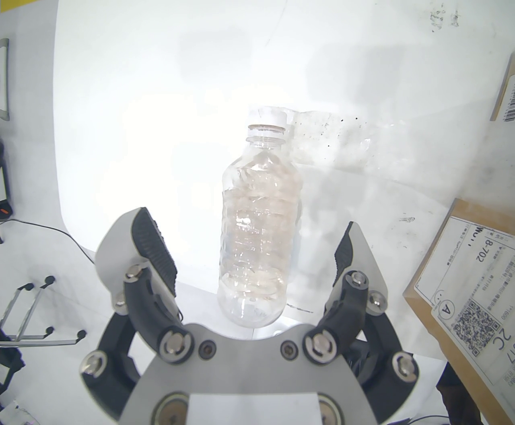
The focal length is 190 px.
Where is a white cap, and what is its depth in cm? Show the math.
Location: (265, 115)
Edges: (249, 114), (286, 118)
Size in pixels = sqrt((286 - 249)^2 + (118 - 114)^2) = 37 px
Physical size ≈ 2.8 cm
Depth = focal length * physical size / size in pixels = 190 * 2.8 / 37 = 14.4 cm
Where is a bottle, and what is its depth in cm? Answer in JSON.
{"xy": [262, 183], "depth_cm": 13.6}
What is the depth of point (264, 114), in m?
0.14
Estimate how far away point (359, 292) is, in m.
0.08
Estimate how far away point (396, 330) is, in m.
0.20
